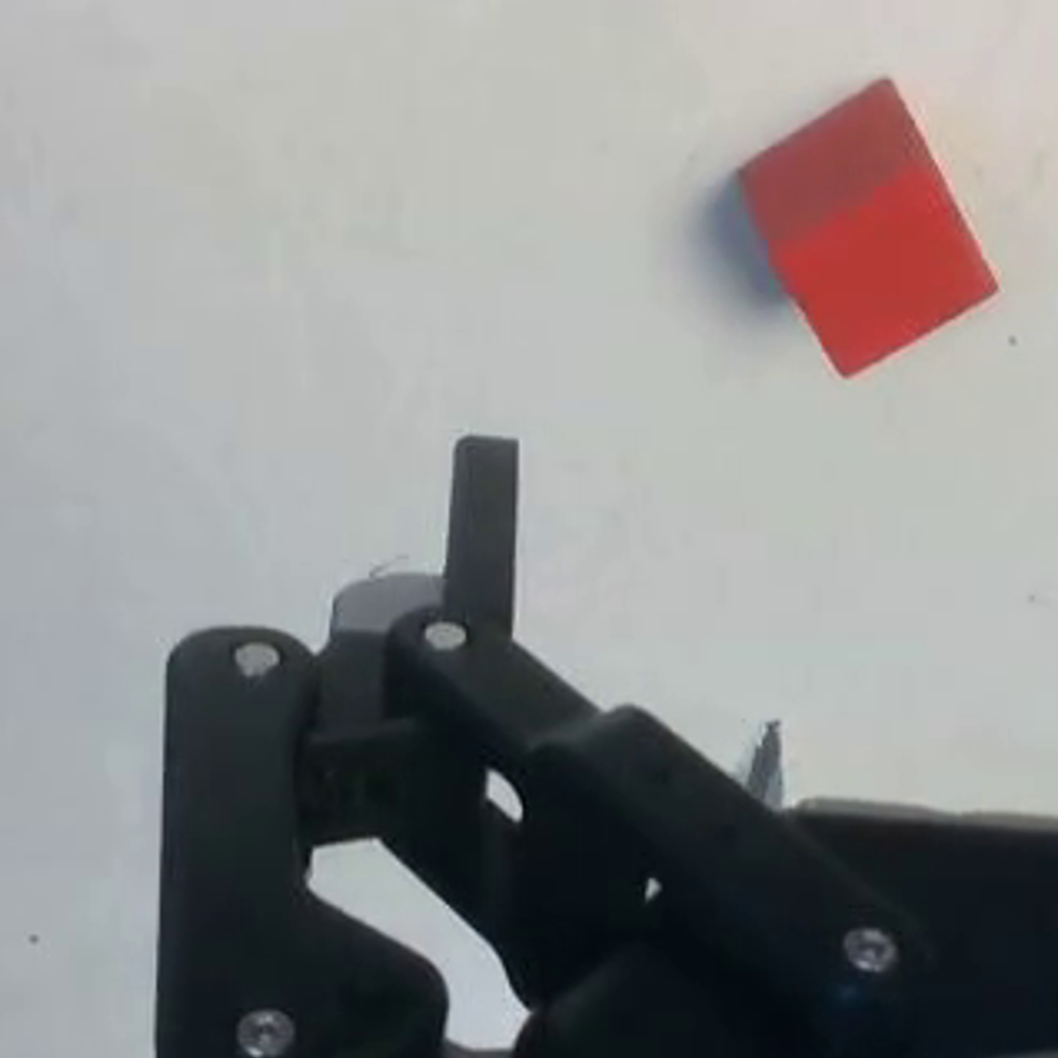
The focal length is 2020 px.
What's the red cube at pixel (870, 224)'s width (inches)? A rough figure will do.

2 in

